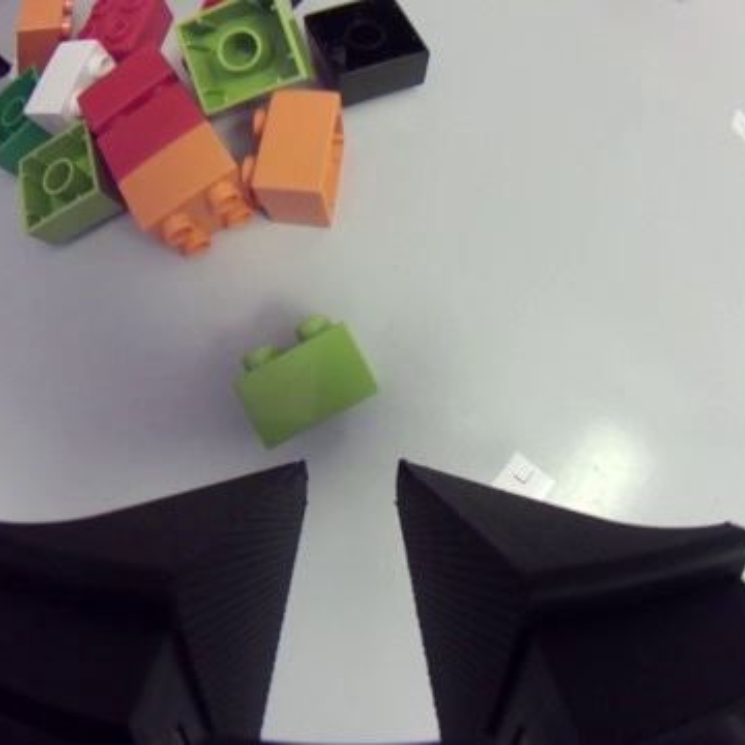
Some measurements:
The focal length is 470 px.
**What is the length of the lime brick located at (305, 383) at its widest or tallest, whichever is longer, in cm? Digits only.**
3.1

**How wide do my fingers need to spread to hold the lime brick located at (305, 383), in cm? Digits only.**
1.9

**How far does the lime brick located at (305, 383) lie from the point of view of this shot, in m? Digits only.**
0.112

